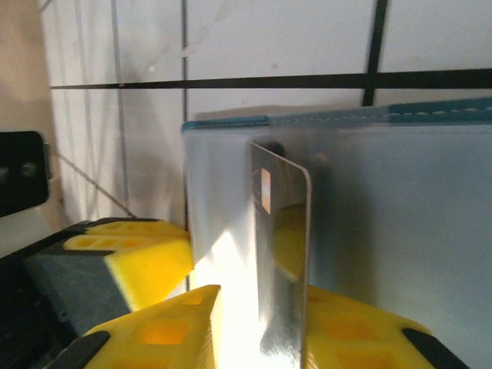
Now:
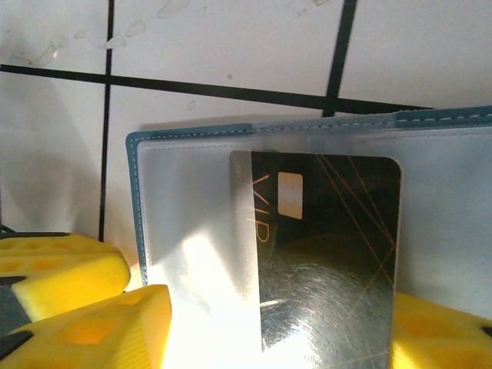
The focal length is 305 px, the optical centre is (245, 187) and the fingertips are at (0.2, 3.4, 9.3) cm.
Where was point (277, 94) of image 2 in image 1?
[318, 78]
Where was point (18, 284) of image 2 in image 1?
[108, 256]
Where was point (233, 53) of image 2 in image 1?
[276, 43]
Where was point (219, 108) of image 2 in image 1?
[266, 97]
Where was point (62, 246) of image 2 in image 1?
[150, 229]
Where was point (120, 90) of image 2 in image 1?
[193, 92]
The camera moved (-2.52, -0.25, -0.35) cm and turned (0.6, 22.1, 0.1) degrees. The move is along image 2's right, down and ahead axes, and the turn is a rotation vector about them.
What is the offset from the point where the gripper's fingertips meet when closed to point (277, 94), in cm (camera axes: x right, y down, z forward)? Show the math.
Match in image 1: (318, 78)
Lens distortion: small
Corrected for the turn = (318, 78) rotated by (-0.6, -22.1, -0.1) degrees = (198, 83)
Shift in x = 198 - 277 = -79 px
Pixels from centre = 198 - 245 = -47 px
Depth = (focal length * move right - pixels from centre * move ahead) / shift = (305 * (-2.52) - (-47) * (-0.35)) / (-79) = (-768.6 - 16.45) / (-79) = -785.05 / (-79) = 9.9 cm
Right of the camera = (x - centre x) * depth / focal length = (277 - 245) * 9.9 / 305 = 1.0 cm
Down from the camera = (y - centre y) * depth / focal length = (94 - 187) * 9.9 / 305 = -3.0 cm
Offset = (right, down, depth) - fingertips = (1.0, -3.0, 9.9) - (0.2, 3.4, 9.3) = (0.8, -6.4, 0.6) cm
If I closed now, would that point be between the fingertips? no
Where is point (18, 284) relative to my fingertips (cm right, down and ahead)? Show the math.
Match in image 1: (108, 256)
Lens distortion: small
Corrected for the turn = (108, 256) rotated by (-0.6, -22.1, -0.1) degrees = (-75, 283)
Shift in x = -75 - 18 = -93 px
Pixels from centre = -75 - 245 = -320 px
Depth = (focal length * move right - pixels from centre * move ahead) / shift = (305 * (-2.52) - (-320) * (-0.35)) / (-93) = (-768.6 - 112) / (-93) = -880.6 / (-93) = 9.5 cm
Right of the camera ≈ -7.2 cm
Down from the camera ≈ 3.0 cm
Offset = (right, down, depth) - fingertips = (-7.2, 3.0, 9.5) - (0.2, 3.4, 9.3) = (-7.4, -0.4, 0.2) cm
If I closed now, would that point be between the fingertips? no
